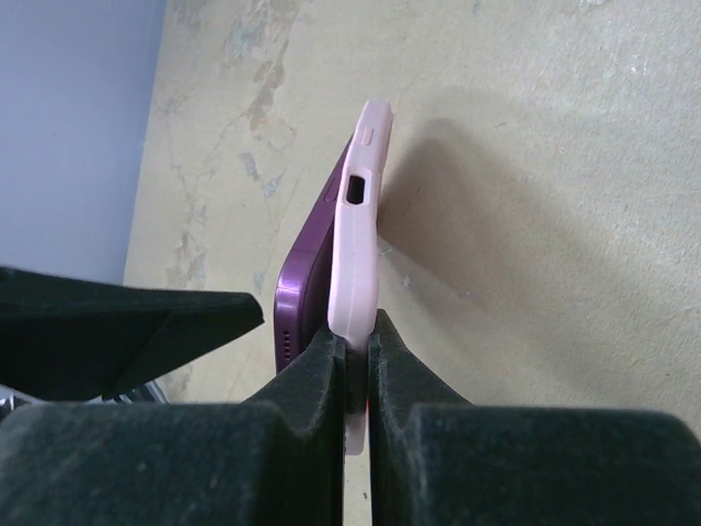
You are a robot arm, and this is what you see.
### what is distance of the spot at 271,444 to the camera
Roughly 3.4 cm.

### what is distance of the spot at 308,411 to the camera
Roughly 7.3 cm.

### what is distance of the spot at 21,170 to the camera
Roughly 56.1 cm.

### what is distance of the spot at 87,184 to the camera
Roughly 60.5 cm.

